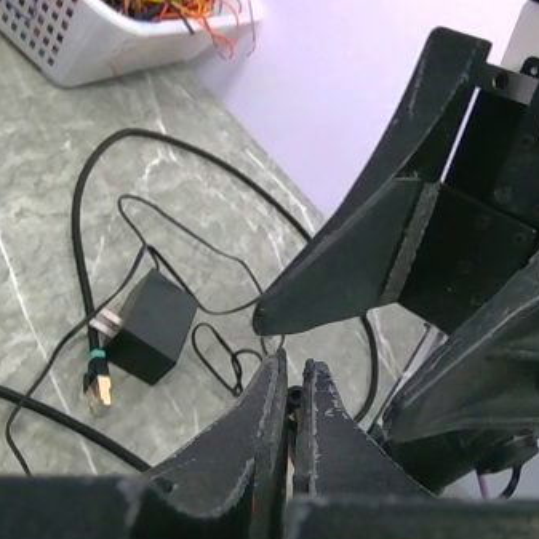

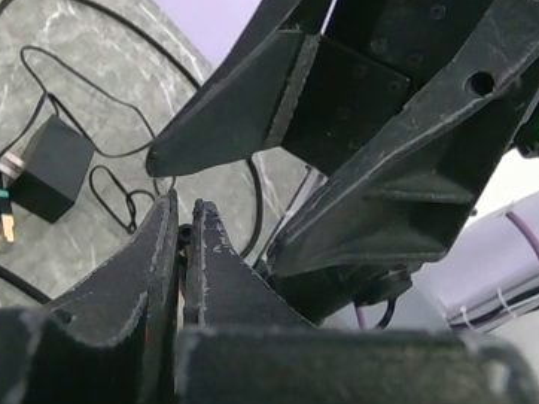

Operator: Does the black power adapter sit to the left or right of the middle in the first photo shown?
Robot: left
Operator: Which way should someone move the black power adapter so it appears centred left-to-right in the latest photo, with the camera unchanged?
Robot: right
